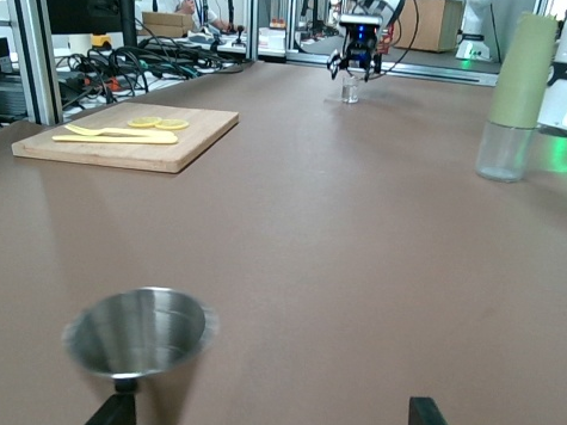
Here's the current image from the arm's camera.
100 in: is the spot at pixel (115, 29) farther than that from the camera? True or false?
false
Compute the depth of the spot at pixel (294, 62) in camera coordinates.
237.4 cm
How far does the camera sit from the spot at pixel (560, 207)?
60.7 cm
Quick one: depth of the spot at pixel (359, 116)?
105.9 cm
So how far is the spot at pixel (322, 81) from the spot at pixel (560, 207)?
104.3 cm
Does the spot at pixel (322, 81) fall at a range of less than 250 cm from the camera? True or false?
true
